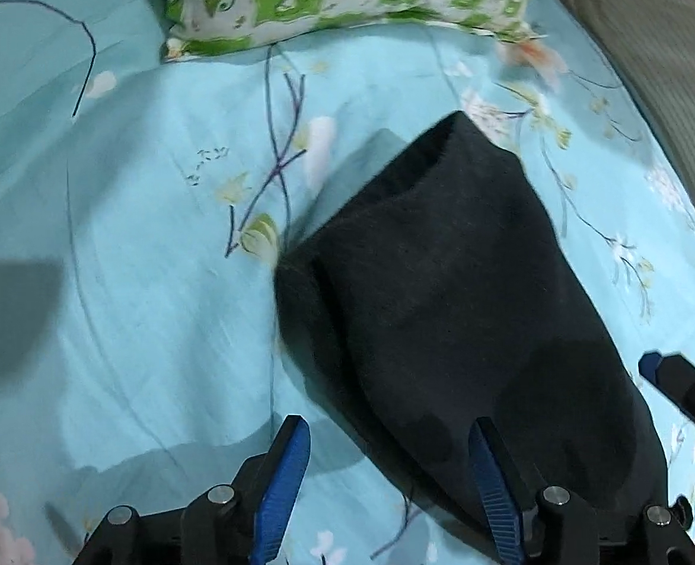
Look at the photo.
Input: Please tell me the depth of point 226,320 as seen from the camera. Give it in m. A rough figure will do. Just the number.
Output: 0.15
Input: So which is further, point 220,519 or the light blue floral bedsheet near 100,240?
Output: light blue floral bedsheet near 100,240
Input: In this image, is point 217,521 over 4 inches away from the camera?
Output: no
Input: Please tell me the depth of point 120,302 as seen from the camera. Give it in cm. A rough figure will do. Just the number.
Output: 13
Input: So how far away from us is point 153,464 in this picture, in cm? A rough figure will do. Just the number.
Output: 12
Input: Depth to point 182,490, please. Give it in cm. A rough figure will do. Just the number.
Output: 12
